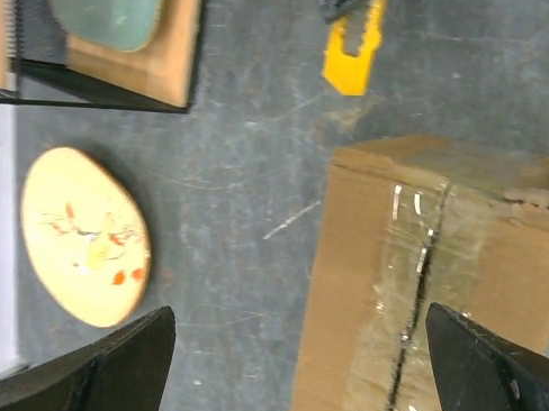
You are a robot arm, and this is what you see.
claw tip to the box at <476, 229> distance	8.8 centimeters.
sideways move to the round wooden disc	Left 25.4 centimeters.
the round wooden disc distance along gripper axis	27.3 centimeters.
